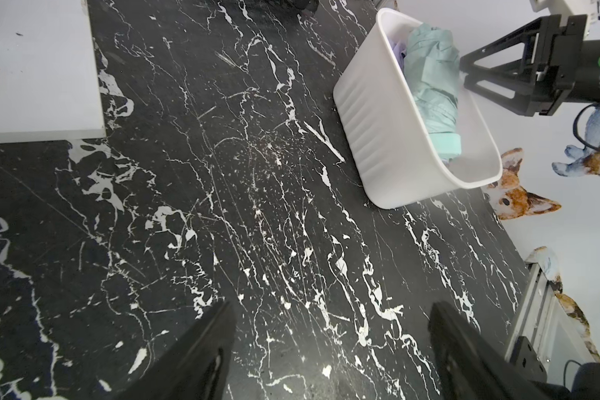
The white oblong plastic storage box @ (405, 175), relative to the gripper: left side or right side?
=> right
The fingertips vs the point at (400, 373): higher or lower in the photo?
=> Higher.
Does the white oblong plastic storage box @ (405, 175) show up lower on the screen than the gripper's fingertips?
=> No.
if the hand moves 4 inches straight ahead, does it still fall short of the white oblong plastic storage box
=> Yes.
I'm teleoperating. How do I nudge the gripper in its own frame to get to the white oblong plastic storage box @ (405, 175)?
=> 3.3 inches right / 2.3 inches down / 8.2 inches forward.
